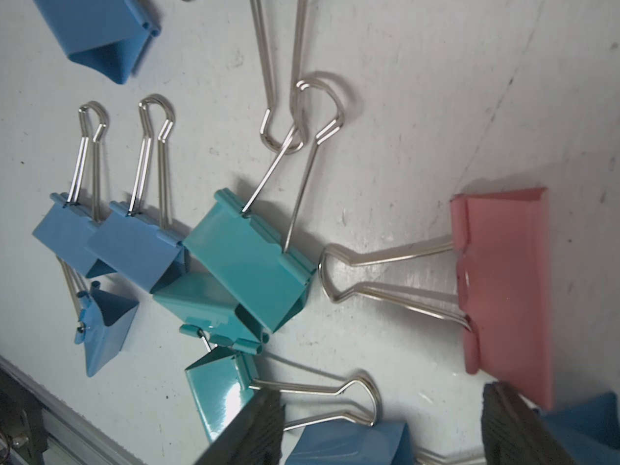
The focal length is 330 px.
Along the gripper's pointing direction, would the blue clip at (x=97, y=19) lie beyond a 10 cm advance? Write 1 for yes and 0 for no.
Answer: 0
left/right + up/down from the gripper's centerline to the pink binder clip at (x=499, y=241)
(Unit: cm)
Answer: Right by 3.2 cm, up by 4.2 cm
Project the fingertip-to-pink binder clip at (x=499, y=241) vector onto the approach axis: how long is it? (Unit: cm)
Answer: Roughly 1.1 cm
I'm trying to aim at the blue clip at (x=97, y=19) — tell me the sideways and up/down shift. (Unit: cm)
Answer: Left by 10.3 cm, up by 9.2 cm
